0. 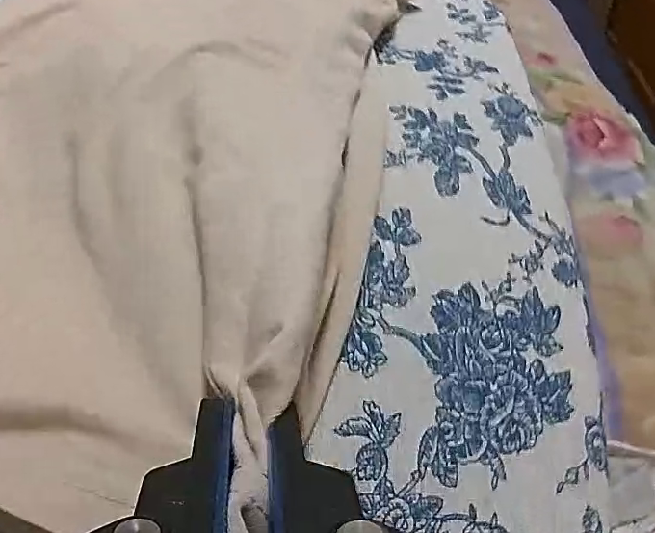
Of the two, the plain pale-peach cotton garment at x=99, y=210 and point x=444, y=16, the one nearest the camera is the plain pale-peach cotton garment at x=99, y=210.
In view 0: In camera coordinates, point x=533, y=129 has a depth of twenty-seven centimetres.
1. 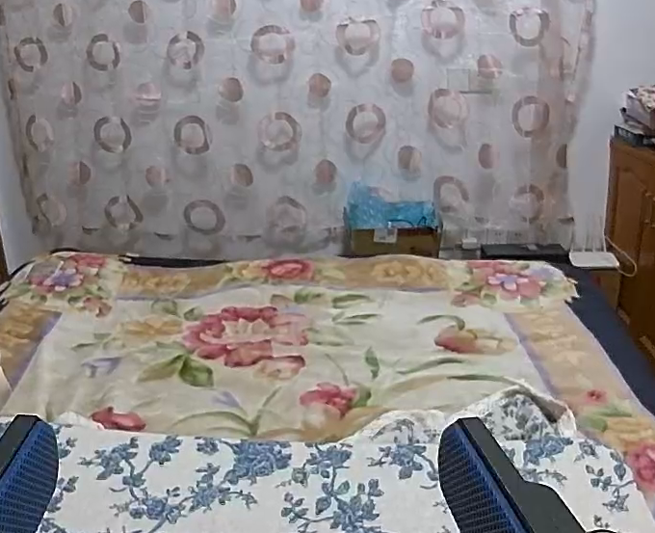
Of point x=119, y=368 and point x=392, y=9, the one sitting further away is point x=392, y=9.
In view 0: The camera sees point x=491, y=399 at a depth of seventeen centimetres.
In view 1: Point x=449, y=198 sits two hundred seven centimetres from the camera.
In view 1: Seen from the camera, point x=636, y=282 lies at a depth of one hundred eighty-six centimetres.
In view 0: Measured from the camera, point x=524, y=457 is sixteen centimetres away.
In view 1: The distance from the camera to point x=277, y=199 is two hundred twelve centimetres.
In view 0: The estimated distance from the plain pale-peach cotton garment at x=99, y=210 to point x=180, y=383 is seven centimetres.
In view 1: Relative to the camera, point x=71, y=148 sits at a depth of two hundred eight centimetres.
